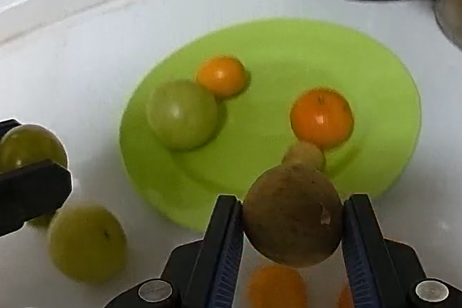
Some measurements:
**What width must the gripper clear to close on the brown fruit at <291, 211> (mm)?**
26 mm.

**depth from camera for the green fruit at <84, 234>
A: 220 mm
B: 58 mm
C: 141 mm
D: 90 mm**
A

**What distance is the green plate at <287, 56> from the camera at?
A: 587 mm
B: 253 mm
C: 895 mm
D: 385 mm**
D

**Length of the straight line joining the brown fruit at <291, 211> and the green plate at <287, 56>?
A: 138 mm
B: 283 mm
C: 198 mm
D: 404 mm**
B

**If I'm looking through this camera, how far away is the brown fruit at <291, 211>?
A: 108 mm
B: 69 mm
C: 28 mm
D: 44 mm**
A

